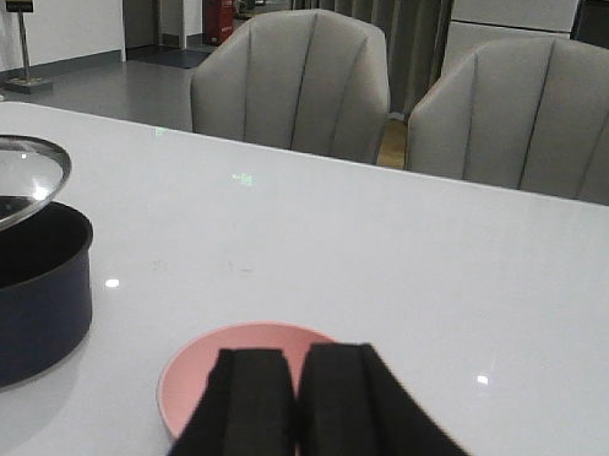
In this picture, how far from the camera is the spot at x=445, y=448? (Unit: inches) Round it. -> 3 in
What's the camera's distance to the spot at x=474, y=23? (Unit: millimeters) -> 2668 mm
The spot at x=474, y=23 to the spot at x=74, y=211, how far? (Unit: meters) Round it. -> 2.50 m
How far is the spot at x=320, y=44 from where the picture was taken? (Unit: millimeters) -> 1369 mm
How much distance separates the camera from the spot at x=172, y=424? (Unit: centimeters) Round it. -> 36 cm
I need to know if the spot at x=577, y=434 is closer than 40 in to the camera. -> yes
